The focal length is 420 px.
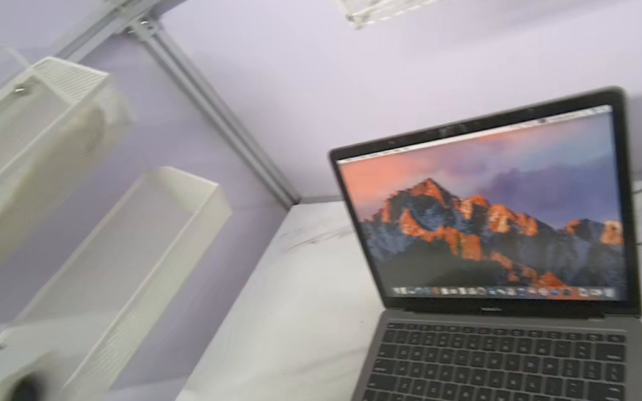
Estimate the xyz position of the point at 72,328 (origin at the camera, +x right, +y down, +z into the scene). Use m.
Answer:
(-0.320, 0.164, 0.625)

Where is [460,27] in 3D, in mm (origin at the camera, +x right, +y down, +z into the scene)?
(162, -182, 481)

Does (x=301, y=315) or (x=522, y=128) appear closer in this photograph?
(x=522, y=128)

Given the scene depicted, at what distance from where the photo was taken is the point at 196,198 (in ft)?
2.200

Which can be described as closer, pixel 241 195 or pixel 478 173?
pixel 478 173

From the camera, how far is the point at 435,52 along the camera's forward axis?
20.48 inches

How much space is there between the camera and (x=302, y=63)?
65.4 cm

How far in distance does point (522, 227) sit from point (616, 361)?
0.474 feet

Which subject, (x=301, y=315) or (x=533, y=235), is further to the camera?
(x=301, y=315)

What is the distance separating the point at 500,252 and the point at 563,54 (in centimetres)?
21.5

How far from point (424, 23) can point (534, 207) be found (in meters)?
0.253

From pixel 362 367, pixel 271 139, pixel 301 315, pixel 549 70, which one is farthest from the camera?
pixel 271 139

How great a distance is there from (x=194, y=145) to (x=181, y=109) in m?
0.058

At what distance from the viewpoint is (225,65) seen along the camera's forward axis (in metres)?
0.748

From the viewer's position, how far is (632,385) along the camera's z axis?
304 mm

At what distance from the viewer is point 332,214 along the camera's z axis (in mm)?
784

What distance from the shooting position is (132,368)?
0.718 meters

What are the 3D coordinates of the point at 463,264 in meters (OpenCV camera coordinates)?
(0.156, 0.064, 0.437)

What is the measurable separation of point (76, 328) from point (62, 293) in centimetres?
4.7

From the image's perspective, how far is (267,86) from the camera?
28.72 inches

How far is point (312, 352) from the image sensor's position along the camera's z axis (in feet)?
1.909

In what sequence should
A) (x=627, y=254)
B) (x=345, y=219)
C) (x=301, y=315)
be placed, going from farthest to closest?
(x=345, y=219)
(x=301, y=315)
(x=627, y=254)

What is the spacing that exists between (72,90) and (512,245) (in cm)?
54.9
